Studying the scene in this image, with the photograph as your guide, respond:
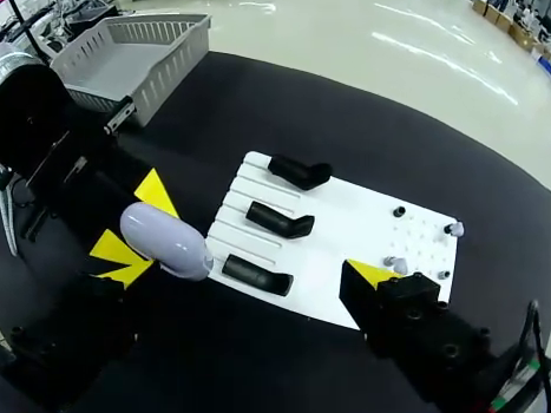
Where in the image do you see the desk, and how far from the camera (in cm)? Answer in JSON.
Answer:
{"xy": [284, 115], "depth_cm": 33.7}

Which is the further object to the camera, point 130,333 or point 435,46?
point 435,46

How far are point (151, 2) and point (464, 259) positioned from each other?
3803 mm

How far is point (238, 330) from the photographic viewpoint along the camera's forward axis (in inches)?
9.11

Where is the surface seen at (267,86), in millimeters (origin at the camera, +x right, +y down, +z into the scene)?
(-11, -187, 360)

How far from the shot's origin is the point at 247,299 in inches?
9.64

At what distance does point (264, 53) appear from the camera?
1573 mm

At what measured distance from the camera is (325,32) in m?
1.715

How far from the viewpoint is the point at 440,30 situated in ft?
6.361

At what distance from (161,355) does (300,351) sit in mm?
147

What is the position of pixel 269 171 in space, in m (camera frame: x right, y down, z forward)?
(-0.007, -0.041, 0.294)

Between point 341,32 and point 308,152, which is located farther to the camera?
point 341,32

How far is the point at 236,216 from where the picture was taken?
0.895 ft

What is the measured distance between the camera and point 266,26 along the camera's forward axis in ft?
5.705

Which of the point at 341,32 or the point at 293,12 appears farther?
the point at 293,12

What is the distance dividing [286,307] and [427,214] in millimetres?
205

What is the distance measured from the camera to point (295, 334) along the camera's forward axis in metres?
0.232

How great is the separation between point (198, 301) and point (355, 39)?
87.55 inches
